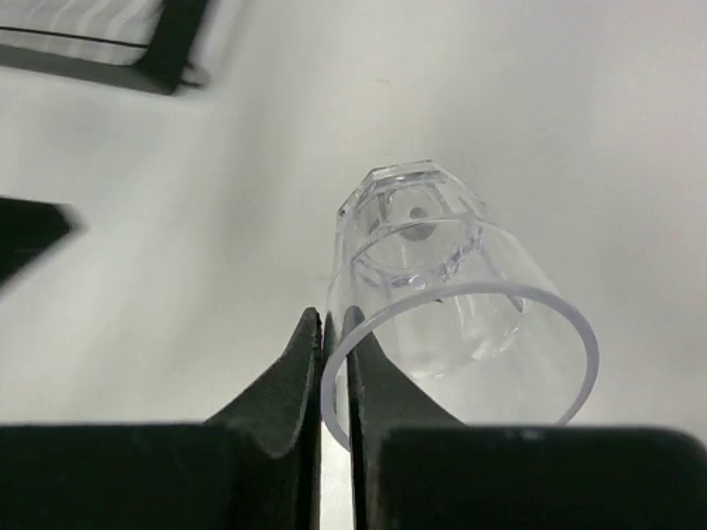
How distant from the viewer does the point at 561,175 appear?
313 mm

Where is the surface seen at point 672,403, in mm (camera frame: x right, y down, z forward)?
(160, 70, 280)

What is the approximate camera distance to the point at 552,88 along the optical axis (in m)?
0.321

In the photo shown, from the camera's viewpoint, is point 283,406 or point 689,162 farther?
point 689,162

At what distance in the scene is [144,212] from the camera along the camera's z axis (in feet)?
1.377

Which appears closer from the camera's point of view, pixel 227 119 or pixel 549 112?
pixel 549 112

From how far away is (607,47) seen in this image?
31.3 cm

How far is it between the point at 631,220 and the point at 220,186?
0.268m

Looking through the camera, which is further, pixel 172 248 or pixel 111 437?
pixel 172 248

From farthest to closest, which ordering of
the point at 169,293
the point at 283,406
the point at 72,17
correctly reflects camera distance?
the point at 72,17, the point at 169,293, the point at 283,406

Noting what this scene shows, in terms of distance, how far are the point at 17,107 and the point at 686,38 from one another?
1.735 feet

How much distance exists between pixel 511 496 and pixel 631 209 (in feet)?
0.998

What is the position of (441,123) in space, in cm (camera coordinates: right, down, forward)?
(5.5, -8.9, 34.3)

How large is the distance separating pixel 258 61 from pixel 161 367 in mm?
234

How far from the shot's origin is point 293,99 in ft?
1.260

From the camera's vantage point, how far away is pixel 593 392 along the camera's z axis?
0.958ft

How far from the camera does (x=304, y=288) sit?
1.187ft

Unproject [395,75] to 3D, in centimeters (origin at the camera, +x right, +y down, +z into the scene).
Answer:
(2.7, -12.5, 35.8)

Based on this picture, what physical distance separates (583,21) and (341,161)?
168 mm

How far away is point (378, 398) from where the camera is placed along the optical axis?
0.088m

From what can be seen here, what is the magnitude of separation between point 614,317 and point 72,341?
38.5 cm

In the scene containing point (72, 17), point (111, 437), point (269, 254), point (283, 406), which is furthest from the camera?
point (72, 17)

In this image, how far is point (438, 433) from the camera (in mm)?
35
